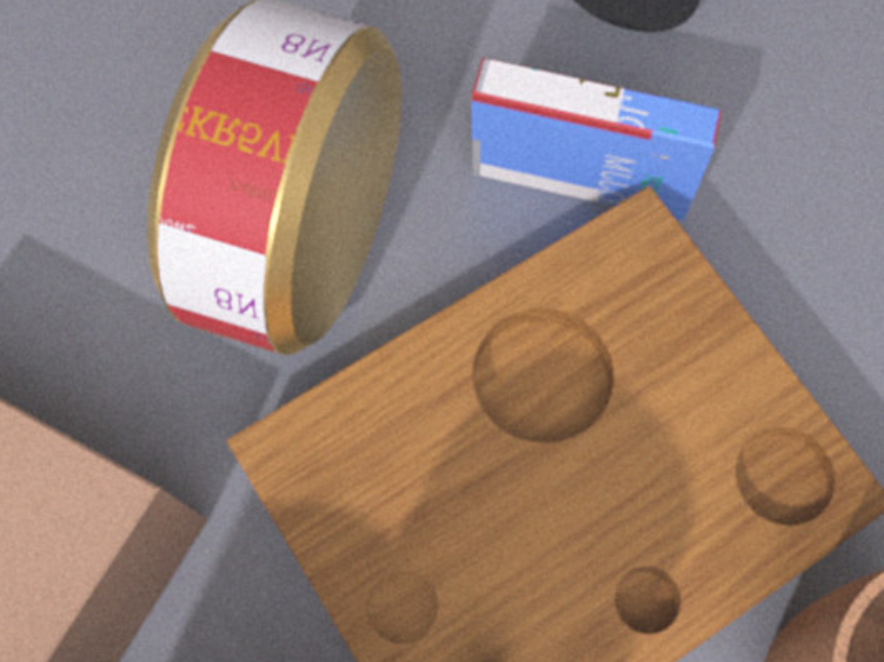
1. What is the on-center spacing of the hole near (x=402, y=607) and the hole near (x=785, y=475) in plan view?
9.9cm
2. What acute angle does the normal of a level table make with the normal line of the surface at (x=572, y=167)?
90°
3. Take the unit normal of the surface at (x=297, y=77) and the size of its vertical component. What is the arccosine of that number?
8°
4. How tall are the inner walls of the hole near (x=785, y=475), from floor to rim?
0.7cm
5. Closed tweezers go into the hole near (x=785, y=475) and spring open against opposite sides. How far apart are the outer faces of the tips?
2.5cm
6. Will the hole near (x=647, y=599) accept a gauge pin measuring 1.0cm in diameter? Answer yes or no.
Yes
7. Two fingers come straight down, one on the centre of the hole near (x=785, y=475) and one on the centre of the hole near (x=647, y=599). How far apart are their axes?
4.7cm
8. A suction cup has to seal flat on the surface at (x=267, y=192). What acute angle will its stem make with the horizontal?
60°
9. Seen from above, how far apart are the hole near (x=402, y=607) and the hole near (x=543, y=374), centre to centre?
6.7cm
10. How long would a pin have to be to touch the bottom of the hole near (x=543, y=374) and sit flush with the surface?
1.1cm
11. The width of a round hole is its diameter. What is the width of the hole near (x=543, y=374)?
3.6cm
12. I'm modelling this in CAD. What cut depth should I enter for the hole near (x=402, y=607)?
0.3cm
